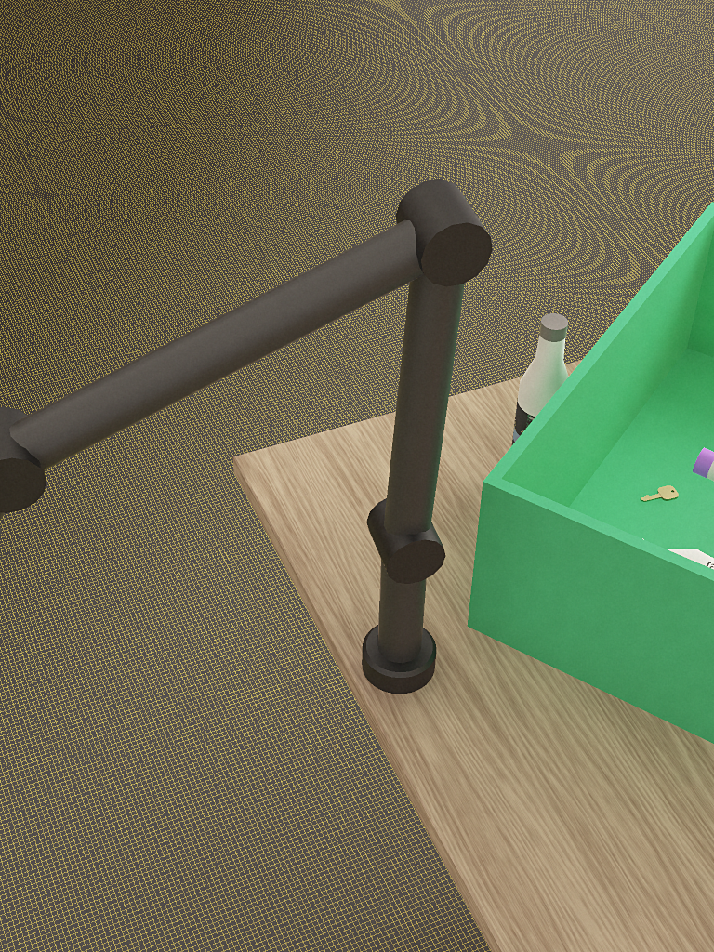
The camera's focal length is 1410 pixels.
Between the spot at pixel (x=198, y=627) and the key near (x=663, y=495), how far is it? I need it in meters.
1.19
how far away is the key near (x=663, y=495) from the camera in this shot
I need it in meters.
1.68
The spot at pixel (x=198, y=627) — depth? I need it in meters.
2.64
